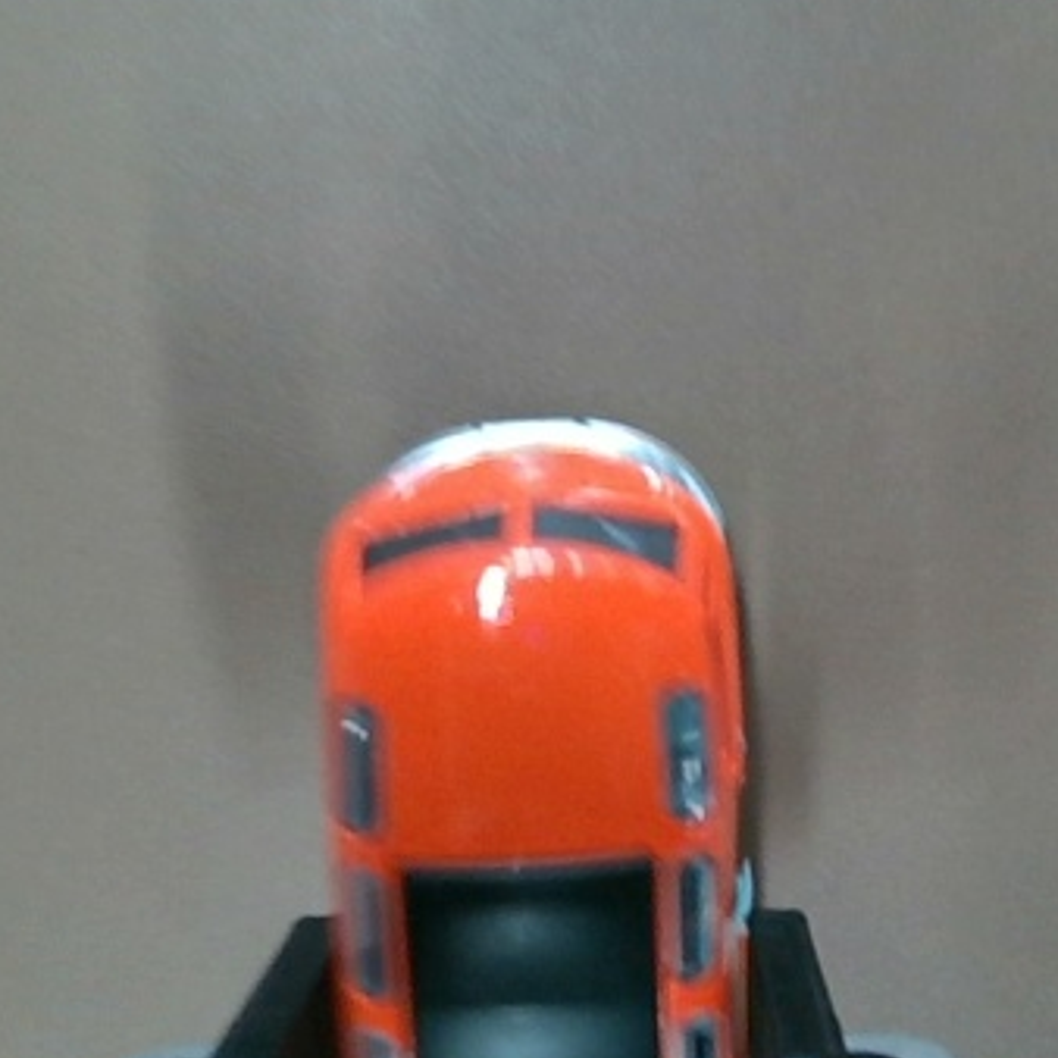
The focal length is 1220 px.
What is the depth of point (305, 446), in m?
0.170
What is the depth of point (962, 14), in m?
0.166
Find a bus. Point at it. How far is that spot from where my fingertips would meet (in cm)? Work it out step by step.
Where the fingertips would meet: pixel (553, 976), depth ≈ 16.4 cm
Bus: pixel (533, 693), depth ≈ 13.4 cm
Ahead = object depth − fingertip depth = 13.4 − 16.4 = -3.0 cm
Right of the fingertips ≈ 0.0 cm
Down from the fingertips ≈ -4.3 cm
Distance = √(ahead² + right² + down²) = √((-3.0)² + 0.0² + (-4.3)²) = 5.2 cm
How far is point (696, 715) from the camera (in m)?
0.139
